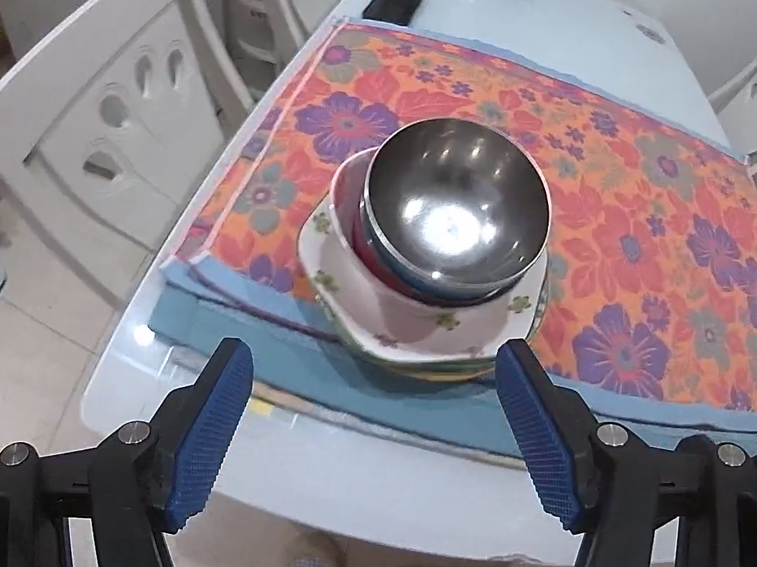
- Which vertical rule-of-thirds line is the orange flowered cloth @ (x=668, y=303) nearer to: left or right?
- Right
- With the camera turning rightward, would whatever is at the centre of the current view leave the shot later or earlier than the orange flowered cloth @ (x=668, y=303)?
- Earlier
